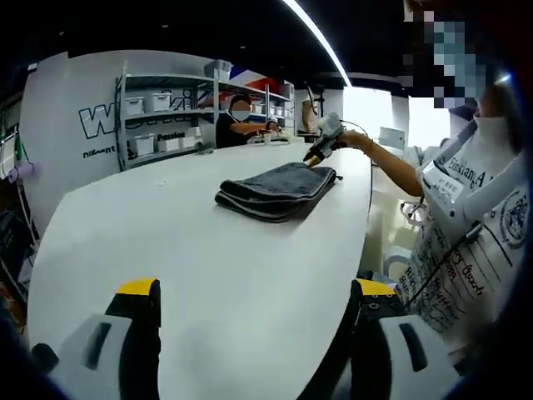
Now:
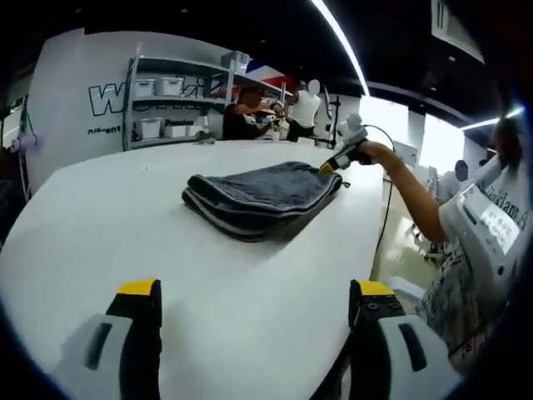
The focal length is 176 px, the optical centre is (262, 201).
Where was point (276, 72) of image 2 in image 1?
[259, 75]
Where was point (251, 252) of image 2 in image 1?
[281, 228]
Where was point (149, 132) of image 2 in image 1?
[144, 148]
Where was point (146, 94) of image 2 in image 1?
[136, 112]
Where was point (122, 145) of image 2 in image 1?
[119, 164]
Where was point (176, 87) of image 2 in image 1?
[165, 102]
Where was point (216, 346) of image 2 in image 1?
[279, 281]
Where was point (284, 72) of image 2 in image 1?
[266, 74]
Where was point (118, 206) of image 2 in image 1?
[158, 214]
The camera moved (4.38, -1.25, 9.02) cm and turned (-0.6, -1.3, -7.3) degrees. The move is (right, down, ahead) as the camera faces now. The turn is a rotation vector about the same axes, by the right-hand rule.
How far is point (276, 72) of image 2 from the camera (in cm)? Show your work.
Same point in image 1: (259, 75)
Lens distortion: too large to triangulate
Depth by eye ≈ 391.4 cm
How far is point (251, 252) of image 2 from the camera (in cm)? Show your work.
Same point in image 1: (281, 228)
Lens distortion: small
Corrected for the turn = (281, 228) rotated by (0.6, 1.3, 7.3) degrees = (282, 229)
Shift in x = 282 - 251 = 31 px
Pixels from centre = 282 - 262 = 20 px
Depth = (focal length · move right - pixels from centre · move ahead) / shift = (176 · 4.38 - 20 · 9.02) / 31 = (770.88 - 180.4) / 31 = 590.48 / 31 = 19.0 cm
